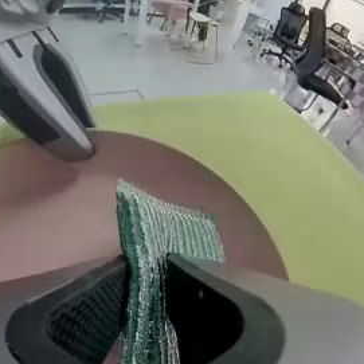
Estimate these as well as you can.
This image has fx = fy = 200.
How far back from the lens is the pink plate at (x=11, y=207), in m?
0.125 metres

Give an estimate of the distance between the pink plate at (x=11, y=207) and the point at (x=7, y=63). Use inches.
4.3 inches

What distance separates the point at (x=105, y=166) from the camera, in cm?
16.4 centimetres

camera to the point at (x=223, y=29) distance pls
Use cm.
287.0 centimetres

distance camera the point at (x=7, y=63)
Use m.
0.074 metres

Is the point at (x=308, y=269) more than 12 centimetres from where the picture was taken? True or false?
true

